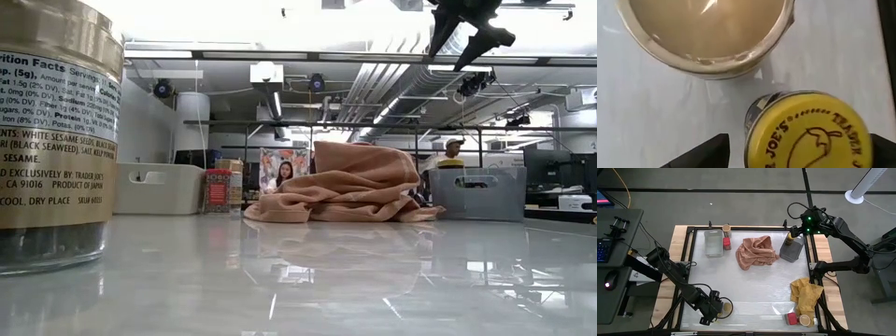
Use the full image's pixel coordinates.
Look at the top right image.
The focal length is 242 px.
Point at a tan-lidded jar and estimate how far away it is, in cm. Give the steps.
Position in the image: (707, 20)
Opposite edges: (623, 23), (792, 23)
Apparent size = 792 − 623 = 169 px
Physical size ≈ 5.6 cm
Distance = focal length × physical size / apparent size = 242 × 5.6 / 169 = 8.0 cm
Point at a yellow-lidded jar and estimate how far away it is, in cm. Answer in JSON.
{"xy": [807, 154], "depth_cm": 8.3}
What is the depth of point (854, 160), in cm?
8.6
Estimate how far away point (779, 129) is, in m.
0.081
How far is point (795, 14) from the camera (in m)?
0.201
